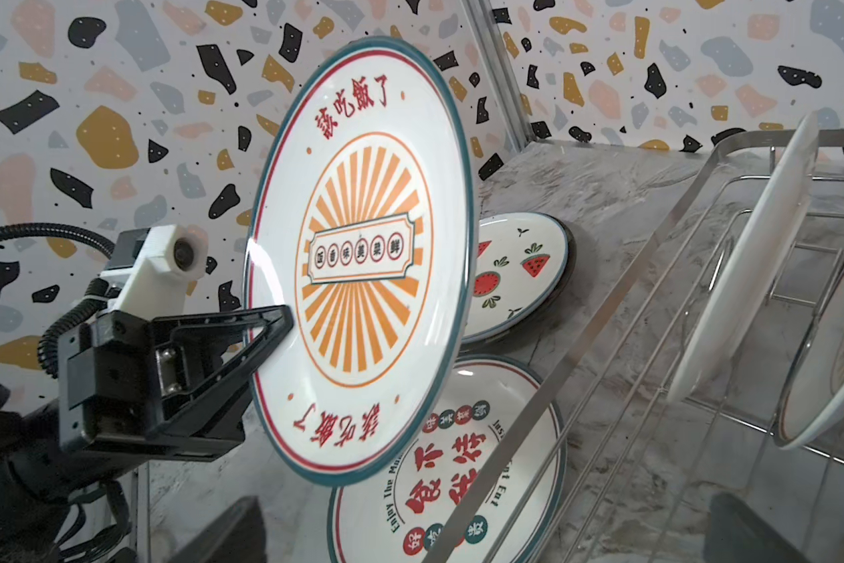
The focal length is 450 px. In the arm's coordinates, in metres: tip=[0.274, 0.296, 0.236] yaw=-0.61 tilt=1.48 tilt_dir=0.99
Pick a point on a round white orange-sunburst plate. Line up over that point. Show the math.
Round white orange-sunburst plate: at (360, 241)
Spot straight below the gripper: below the picture
Error right in the picture ≈ -0.067 m
Error up in the picture ≈ 0.151 m
Picture right, in the arm's axes = (cos(yaw), sin(yaw)) = (cos(-0.61), sin(-0.61)) = (0.820, -0.573)
Picture up, in the arm's axes = (-sin(yaw), cos(yaw)) = (0.573, 0.820)
Move = error right × picture right + error up × picture up = -0.067 × (0.820, -0.573) + 0.151 × (0.573, 0.820) = (0.032, 0.162) m
Target = tip + move = (0.274, 0.296) + (0.032, 0.162) = (0.306, 0.458) m
Distance to move = √(0.032² + 0.162²) = 0.165 m
Already lined up (within 0.02 m)? 0.165 ≥ 0.02, so no
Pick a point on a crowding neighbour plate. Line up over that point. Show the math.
Crowding neighbour plate: at (387, 514)
Spot straight below the gripper: below the picture
Error right in the picture ≈ -0.166 m
Error up in the picture ≈ 0.154 m
Picture right, in the arm's axes = (cos(yaw), sin(yaw)) = (cos(-0.61), sin(-0.61)) = (0.820, -0.573)
Picture up, in the arm's axes = (-sin(yaw), cos(yaw)) = (0.573, 0.820)
Move = error right × picture right + error up × picture up = -0.166 × (0.820, -0.573) + 0.154 × (0.573, 0.820) = (-0.048, 0.221) m
Target = tip + move = (0.274, 0.296) + (-0.048, 0.221) = (0.226, 0.517) m
Distance to move = √((-0.048)² + 0.221²) = 0.226 m
Already lined up (within 0.02 m)? 0.226 ≥ 0.02, so no
